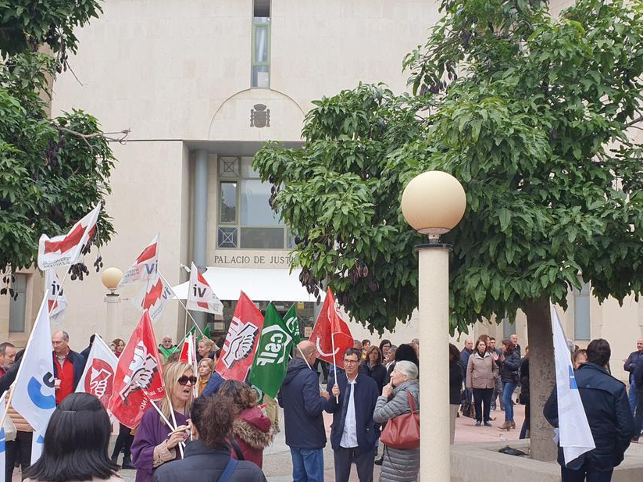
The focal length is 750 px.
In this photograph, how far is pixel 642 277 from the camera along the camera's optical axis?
8.17m

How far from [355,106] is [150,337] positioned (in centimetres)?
456

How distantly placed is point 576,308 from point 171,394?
18088 millimetres

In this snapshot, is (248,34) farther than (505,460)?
Yes

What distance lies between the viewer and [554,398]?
258 inches

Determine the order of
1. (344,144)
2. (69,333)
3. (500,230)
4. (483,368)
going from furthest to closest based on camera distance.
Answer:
1. (69,333)
2. (483,368)
3. (344,144)
4. (500,230)

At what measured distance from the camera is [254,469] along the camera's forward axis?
11.4ft

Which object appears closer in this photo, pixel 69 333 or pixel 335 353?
pixel 335 353

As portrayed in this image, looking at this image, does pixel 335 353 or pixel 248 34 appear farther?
pixel 248 34

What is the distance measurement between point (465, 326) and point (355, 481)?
3.11 meters

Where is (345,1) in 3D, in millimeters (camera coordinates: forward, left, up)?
(25907, -811, 8114)

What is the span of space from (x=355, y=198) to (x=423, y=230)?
8.02 feet

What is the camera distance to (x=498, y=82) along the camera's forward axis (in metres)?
7.96

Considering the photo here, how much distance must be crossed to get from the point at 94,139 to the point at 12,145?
7.21 feet

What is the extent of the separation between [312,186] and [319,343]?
169 centimetres

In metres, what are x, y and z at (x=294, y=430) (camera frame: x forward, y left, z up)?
(6.66, 0.24, -1.68)

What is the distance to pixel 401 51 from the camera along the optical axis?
26.0m

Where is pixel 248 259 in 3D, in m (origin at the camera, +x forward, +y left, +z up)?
(26.42, 2.56, -0.66)

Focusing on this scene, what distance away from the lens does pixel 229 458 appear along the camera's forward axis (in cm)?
344

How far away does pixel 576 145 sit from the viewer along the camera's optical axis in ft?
25.4

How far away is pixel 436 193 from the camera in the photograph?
5295 millimetres

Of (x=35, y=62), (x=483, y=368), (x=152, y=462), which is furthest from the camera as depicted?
(x=483, y=368)

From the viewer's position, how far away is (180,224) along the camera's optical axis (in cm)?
2482
